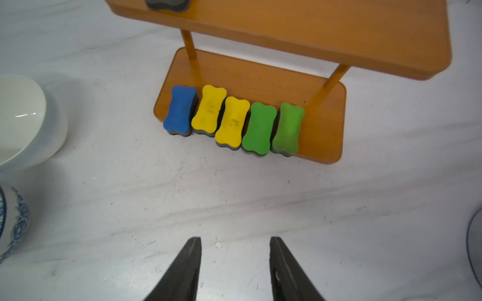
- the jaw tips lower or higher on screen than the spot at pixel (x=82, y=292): higher
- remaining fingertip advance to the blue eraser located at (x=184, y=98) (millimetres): 195
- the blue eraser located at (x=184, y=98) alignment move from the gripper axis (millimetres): left: 76 and up: 40
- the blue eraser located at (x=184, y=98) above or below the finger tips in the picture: above
